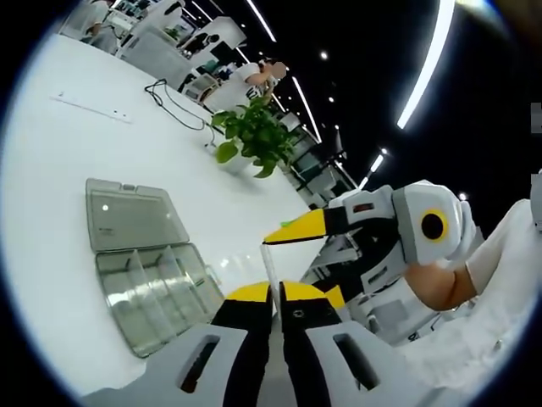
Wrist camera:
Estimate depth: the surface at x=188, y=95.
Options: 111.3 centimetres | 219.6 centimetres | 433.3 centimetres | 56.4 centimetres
219.6 centimetres
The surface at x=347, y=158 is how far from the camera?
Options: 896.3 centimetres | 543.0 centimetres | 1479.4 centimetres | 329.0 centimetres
543.0 centimetres
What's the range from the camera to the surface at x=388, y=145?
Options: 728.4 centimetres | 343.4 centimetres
343.4 centimetres
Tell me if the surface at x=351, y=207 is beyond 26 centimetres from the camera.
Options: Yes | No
No
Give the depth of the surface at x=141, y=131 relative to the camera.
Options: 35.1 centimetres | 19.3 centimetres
35.1 centimetres
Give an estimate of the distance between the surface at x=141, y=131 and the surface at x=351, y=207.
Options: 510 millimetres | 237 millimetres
510 millimetres
